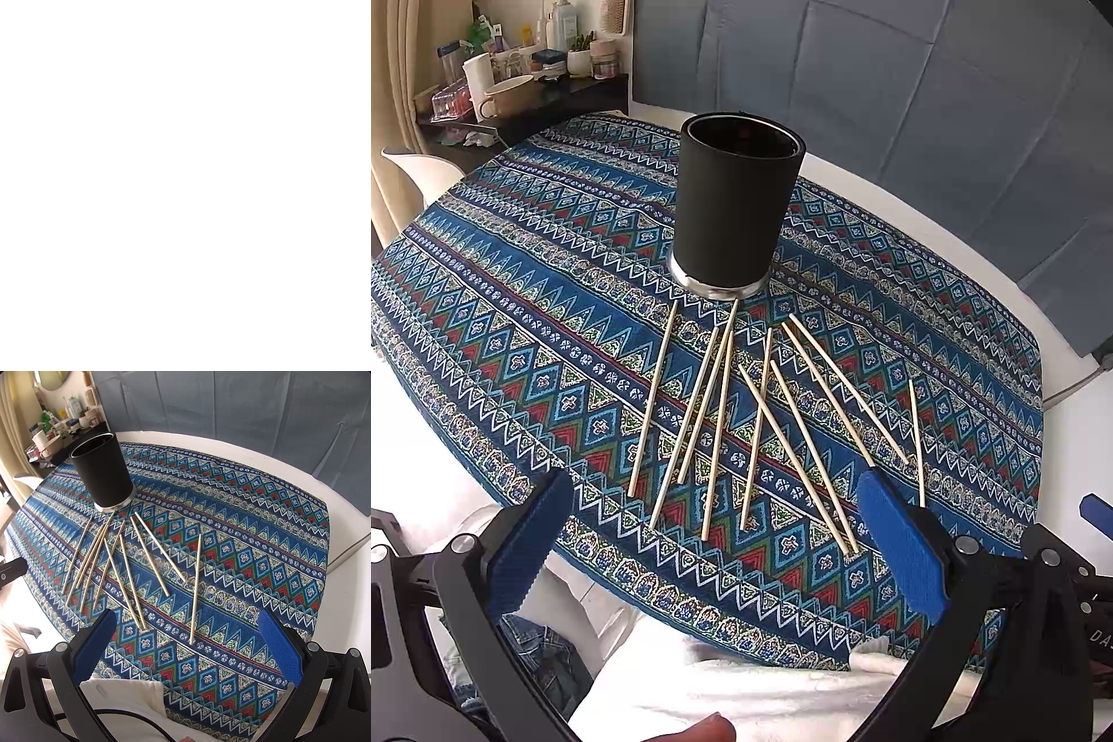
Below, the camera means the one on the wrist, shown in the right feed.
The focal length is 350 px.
distance from camera to the white desk near (915, 229):
56 cm
the spot at pixel (653, 320) z distance from camera:
33 cm
nearest to cam (the spot at pixel (811, 657)|the spot at pixel (495, 633)):
the spot at pixel (495, 633)
the spot at pixel (734, 367) camera distance:
33 cm
depth of the spot at pixel (835, 658):
22 cm
